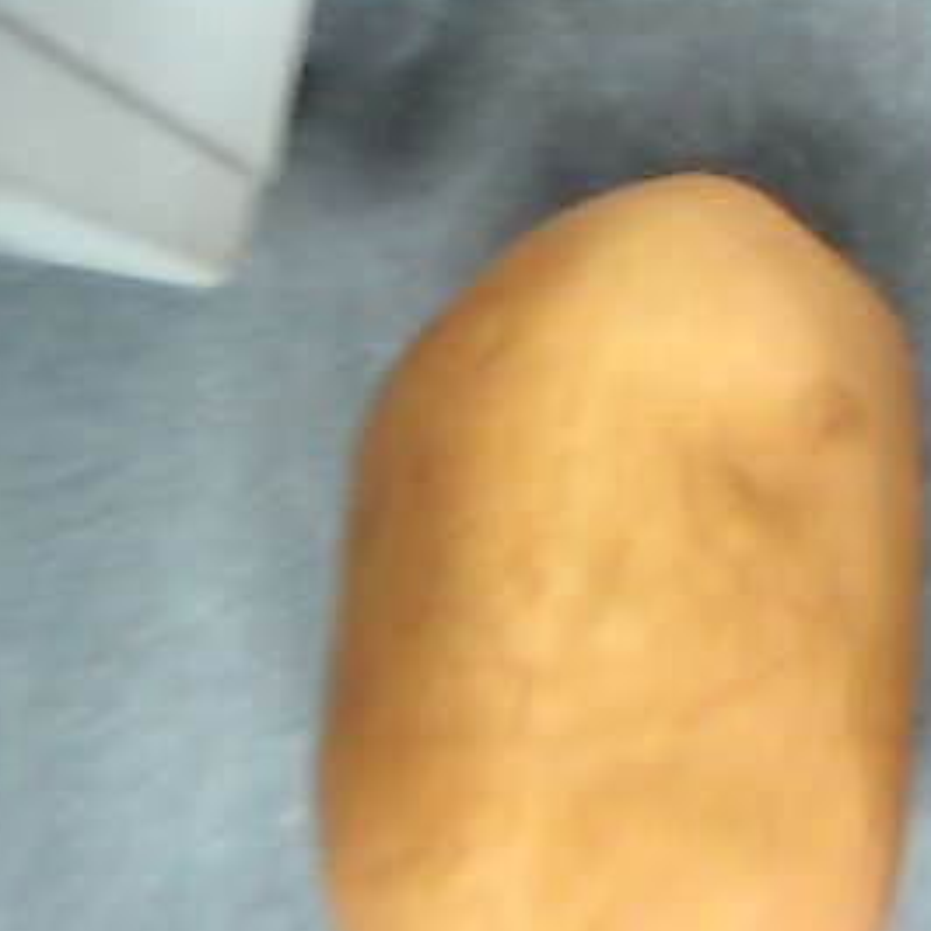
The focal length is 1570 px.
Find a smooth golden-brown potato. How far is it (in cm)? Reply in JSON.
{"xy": [621, 663], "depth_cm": 13.6}
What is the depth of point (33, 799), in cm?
20.5
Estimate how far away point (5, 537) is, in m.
0.209
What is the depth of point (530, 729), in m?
0.136
